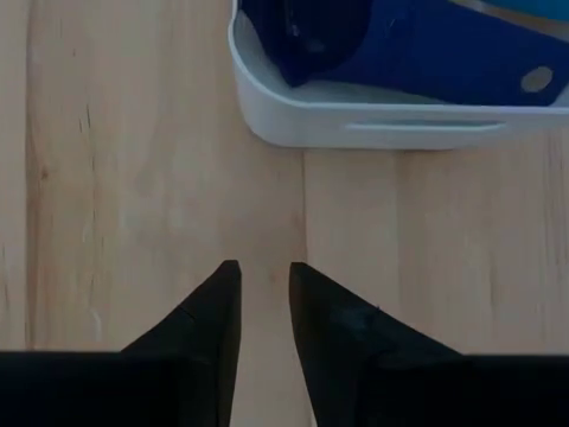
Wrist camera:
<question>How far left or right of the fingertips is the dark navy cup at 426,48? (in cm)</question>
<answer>right by 6.7 centimeters</answer>
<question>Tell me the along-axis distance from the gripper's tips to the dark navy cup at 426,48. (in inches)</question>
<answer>2.9 inches</answer>
